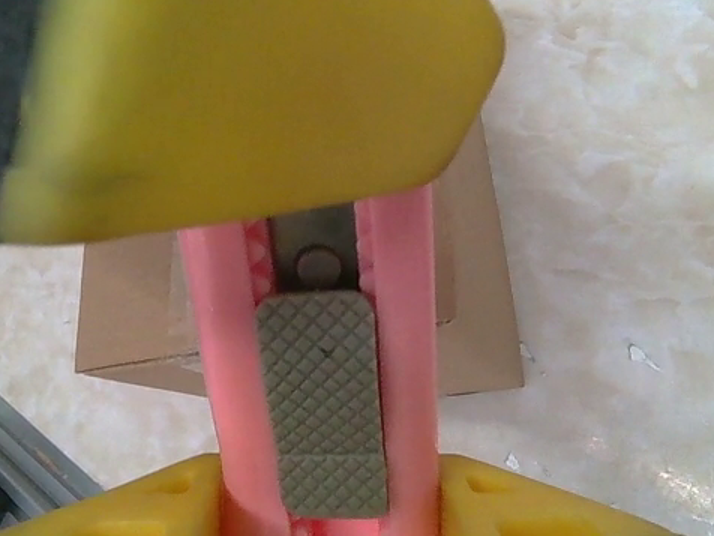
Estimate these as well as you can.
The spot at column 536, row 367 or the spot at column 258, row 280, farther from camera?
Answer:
spot at column 536, row 367
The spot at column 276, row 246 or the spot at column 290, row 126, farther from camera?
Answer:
spot at column 276, row 246
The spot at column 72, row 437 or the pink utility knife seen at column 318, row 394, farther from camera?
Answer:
spot at column 72, row 437
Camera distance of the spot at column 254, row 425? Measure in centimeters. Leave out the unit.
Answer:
7.6
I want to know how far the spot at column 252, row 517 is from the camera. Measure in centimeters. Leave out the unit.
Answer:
7.9
